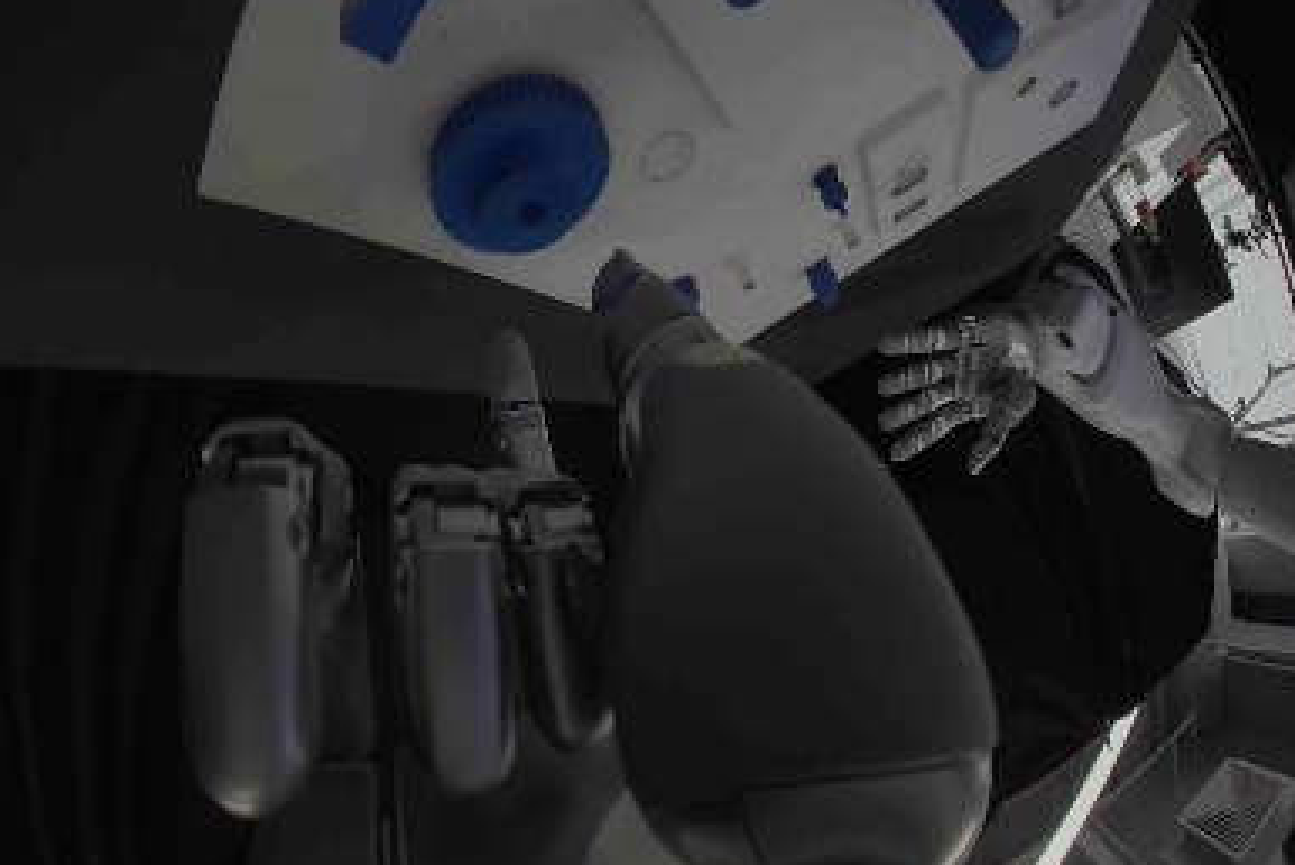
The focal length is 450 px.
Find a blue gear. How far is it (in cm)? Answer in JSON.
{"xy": [519, 166], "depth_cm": 12.2}
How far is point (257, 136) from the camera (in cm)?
9.1
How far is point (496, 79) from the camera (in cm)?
11.3
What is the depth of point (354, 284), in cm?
16.4
